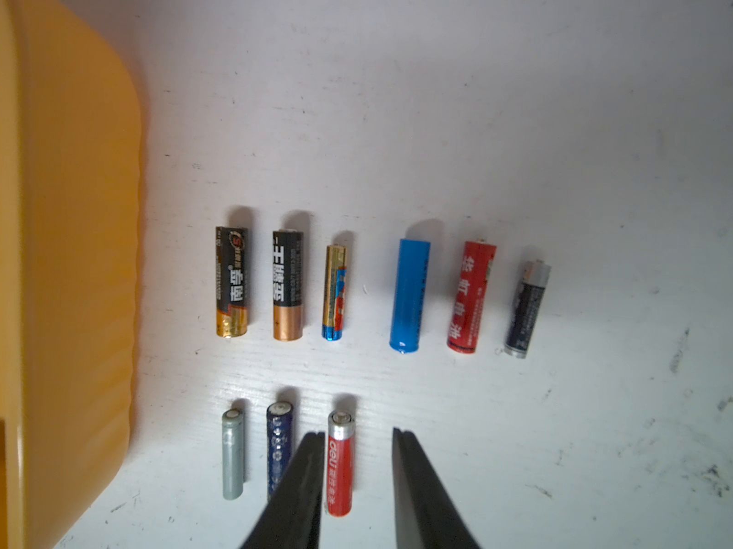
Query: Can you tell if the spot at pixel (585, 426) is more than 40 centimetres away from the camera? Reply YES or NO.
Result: NO
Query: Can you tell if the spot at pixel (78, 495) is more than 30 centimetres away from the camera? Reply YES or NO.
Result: NO
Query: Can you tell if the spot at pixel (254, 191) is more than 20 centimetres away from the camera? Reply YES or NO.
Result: NO
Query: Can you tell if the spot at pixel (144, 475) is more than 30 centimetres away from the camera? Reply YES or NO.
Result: NO
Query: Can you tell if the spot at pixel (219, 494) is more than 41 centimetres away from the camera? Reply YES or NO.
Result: NO
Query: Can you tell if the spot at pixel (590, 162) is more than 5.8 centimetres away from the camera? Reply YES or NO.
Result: YES
